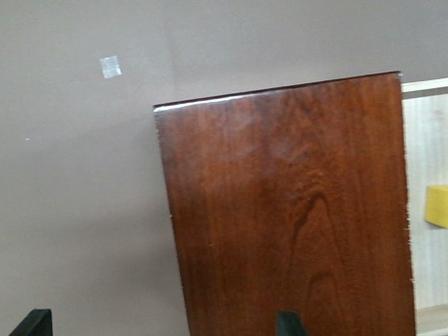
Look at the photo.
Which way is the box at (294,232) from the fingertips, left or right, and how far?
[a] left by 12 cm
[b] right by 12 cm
b
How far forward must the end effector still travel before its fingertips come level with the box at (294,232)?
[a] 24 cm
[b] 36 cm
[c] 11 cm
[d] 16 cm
a
